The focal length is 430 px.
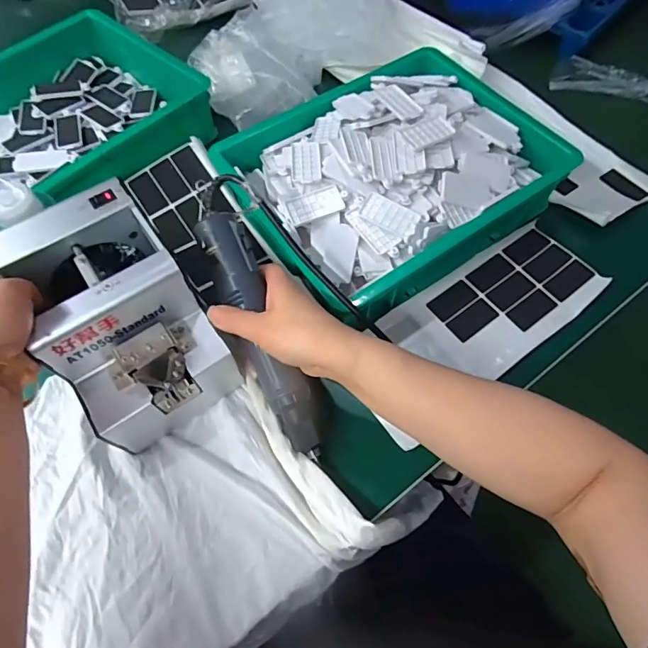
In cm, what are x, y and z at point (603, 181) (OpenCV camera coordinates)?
(35.4, -18.0, 54.5)

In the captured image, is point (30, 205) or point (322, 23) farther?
point (322, 23)

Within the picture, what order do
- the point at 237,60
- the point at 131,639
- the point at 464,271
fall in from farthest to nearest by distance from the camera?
the point at 237,60 → the point at 464,271 → the point at 131,639

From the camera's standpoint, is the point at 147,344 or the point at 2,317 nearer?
the point at 2,317

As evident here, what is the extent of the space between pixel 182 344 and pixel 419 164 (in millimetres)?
297

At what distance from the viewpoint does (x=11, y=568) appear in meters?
0.264

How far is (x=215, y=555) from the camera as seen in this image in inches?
14.52

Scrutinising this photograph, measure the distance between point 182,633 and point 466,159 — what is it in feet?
1.683

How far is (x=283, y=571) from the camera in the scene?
367 millimetres

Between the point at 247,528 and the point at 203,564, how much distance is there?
0.044 meters

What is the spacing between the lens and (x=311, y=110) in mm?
525

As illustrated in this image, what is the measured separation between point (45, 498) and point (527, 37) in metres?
2.025

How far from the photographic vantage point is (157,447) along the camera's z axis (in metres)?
0.416

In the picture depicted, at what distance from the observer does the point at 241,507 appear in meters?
0.391

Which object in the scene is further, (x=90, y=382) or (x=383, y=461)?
(x=383, y=461)

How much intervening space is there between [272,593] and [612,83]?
1.993 m

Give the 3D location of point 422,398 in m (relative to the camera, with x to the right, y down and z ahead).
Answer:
(0.076, 0.057, 0.329)

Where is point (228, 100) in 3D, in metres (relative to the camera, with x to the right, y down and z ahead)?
(-0.130, -0.304, 0.587)

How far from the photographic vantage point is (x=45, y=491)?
15.51 inches

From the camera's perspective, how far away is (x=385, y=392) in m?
0.340

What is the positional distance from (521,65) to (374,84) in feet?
5.165

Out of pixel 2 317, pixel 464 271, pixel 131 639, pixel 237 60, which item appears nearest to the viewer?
pixel 2 317

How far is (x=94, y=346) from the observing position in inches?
13.71
